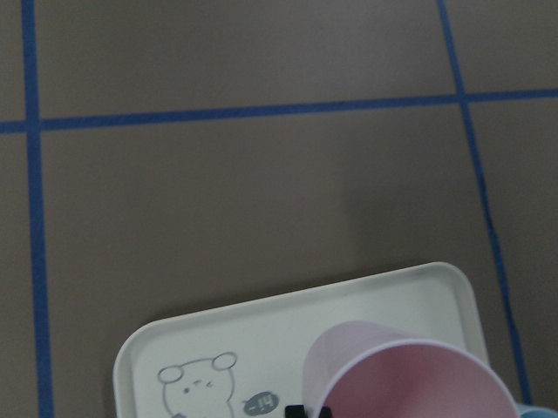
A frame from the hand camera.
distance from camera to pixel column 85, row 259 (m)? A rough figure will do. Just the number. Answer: 0.32
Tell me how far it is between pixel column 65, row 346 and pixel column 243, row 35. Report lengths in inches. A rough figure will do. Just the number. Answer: 12
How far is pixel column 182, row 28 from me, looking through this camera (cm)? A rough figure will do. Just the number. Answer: 37
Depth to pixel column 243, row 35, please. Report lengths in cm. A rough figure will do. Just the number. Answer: 39
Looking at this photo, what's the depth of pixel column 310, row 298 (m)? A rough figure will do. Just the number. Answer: 0.35
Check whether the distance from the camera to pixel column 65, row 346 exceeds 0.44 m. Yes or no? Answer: no
